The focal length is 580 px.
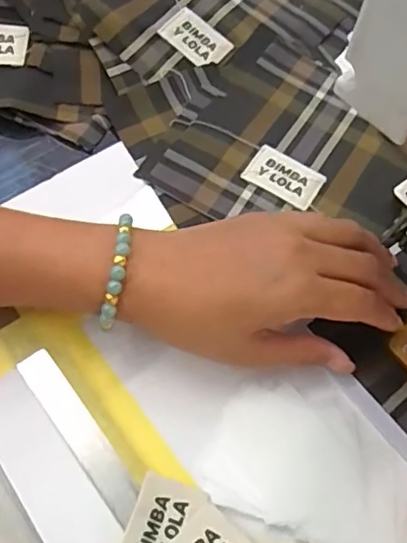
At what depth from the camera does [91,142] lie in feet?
1.303

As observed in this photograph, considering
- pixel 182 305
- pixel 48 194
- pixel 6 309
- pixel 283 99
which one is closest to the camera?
pixel 182 305

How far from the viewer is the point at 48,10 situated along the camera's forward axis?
419 millimetres

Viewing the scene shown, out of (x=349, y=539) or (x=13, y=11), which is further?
(x=13, y=11)

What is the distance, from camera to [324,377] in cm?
33.0

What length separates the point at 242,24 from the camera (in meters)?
0.455

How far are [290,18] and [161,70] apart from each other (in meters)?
0.129

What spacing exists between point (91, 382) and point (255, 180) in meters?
0.169

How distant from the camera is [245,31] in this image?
0.453 meters

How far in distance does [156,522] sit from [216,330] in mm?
101

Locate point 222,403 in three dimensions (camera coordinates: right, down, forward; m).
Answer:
(0.010, 0.073, 0.320)

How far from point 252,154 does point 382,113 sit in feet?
0.486

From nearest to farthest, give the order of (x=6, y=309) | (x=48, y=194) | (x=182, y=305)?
(x=182, y=305), (x=6, y=309), (x=48, y=194)

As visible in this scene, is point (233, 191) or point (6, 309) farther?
point (233, 191)

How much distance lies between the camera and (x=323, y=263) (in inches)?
11.77

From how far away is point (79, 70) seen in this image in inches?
15.99

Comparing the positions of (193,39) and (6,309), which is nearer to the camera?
(6,309)

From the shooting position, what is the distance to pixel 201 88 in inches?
16.73

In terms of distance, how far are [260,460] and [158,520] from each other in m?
0.060

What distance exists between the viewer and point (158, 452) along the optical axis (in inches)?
11.98

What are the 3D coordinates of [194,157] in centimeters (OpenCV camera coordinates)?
(-0.6, -7.8, 39.2)

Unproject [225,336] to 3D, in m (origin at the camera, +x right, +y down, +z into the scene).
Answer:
(0.011, 0.033, 0.299)

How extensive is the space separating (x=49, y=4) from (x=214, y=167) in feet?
0.577
